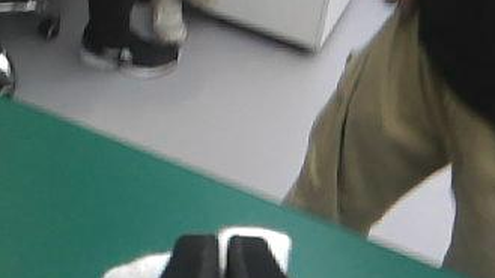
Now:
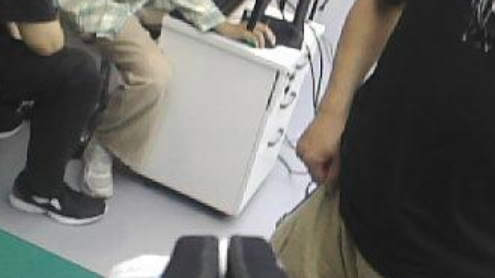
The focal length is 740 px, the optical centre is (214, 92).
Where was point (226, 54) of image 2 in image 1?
out of view
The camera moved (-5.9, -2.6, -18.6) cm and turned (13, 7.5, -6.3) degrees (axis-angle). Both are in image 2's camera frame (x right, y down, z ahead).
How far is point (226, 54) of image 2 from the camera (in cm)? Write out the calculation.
In image 1: out of view, so can't triangulate
Estimated depth ~ 219.3 cm
